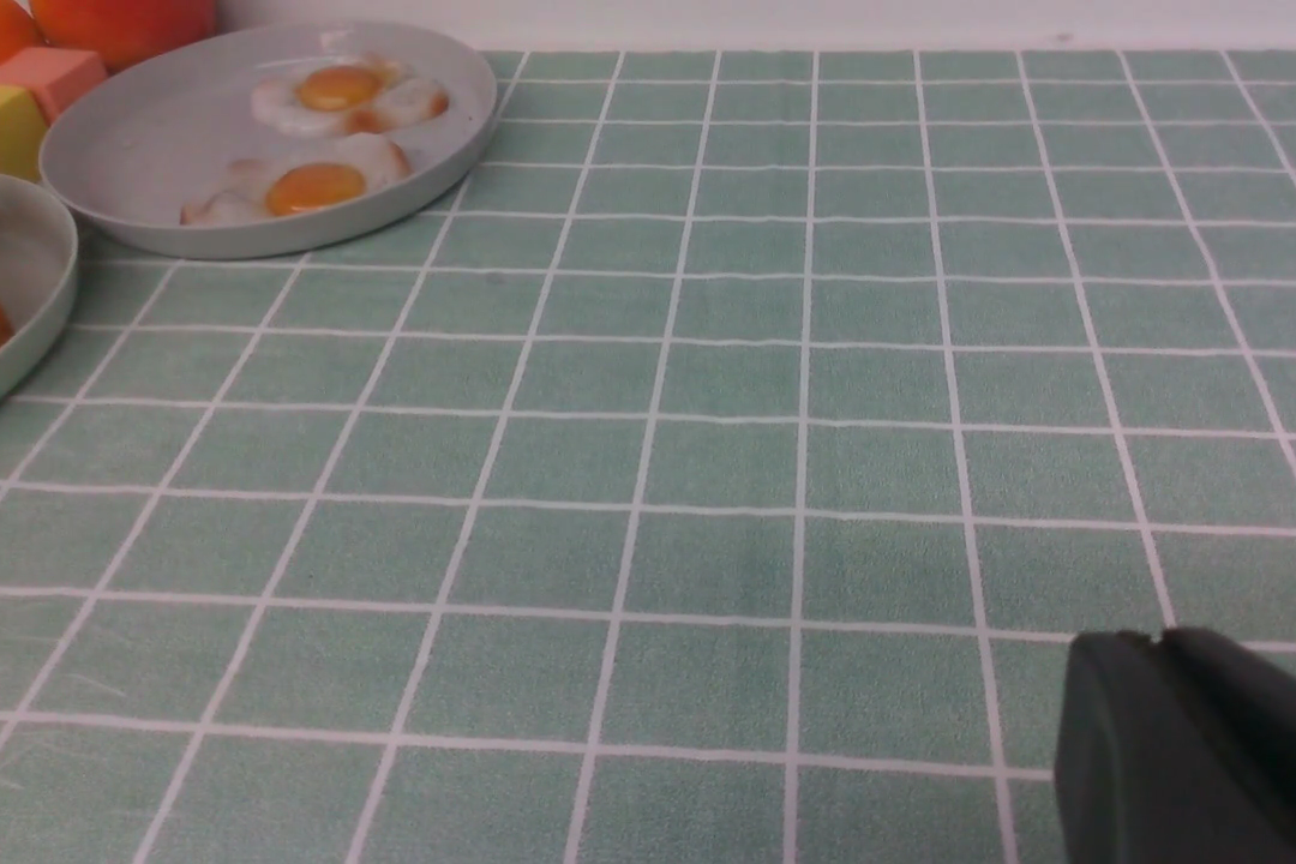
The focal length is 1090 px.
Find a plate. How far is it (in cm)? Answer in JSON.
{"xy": [144, 142], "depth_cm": 47.8}
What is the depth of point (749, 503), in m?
0.32
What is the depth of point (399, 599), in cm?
29.7
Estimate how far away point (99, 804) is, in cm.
25.6
